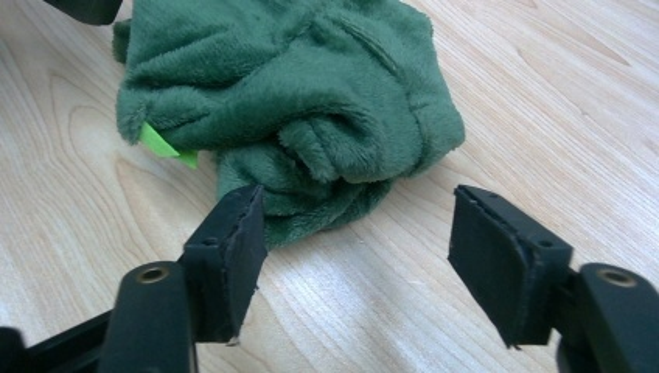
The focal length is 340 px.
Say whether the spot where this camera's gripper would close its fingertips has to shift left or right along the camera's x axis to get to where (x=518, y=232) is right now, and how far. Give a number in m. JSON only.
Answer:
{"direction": "right", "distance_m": 0.032}

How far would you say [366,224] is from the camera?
158mm

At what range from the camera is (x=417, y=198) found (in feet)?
0.54

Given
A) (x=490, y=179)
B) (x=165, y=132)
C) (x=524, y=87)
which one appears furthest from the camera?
(x=524, y=87)

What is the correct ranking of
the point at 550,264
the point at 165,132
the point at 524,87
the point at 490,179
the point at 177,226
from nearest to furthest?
the point at 550,264, the point at 165,132, the point at 177,226, the point at 490,179, the point at 524,87

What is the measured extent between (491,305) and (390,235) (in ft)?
0.25

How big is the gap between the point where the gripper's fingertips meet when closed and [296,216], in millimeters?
29

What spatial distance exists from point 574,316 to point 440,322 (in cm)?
8.3

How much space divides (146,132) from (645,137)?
26.1 centimetres

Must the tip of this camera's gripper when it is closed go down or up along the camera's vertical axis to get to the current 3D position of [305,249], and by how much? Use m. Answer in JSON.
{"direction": "down", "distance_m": 0.022}

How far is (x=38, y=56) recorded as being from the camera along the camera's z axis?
18.8 centimetres

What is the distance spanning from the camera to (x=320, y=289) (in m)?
0.14

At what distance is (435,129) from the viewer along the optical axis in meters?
0.14

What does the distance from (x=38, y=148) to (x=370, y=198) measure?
0.16 meters

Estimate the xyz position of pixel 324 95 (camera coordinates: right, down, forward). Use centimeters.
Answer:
(-0.2, -3.1, 11.4)

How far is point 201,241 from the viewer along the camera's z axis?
69 millimetres

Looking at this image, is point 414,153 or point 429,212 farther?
point 429,212

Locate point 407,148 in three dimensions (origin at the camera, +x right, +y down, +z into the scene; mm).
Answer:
(30, -14, 128)

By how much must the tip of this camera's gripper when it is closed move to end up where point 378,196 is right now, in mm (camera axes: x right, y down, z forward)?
(13, -2, 37)

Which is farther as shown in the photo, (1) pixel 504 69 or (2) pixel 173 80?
(1) pixel 504 69

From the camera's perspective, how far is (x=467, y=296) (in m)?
0.15

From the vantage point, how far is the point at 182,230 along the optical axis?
0.15m

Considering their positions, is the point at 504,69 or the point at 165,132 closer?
the point at 165,132

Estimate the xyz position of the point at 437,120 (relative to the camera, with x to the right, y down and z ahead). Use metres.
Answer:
(0.044, -0.026, 0.136)

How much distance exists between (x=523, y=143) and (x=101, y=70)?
9.34 inches

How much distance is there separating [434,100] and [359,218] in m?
0.06

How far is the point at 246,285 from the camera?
0.08 m
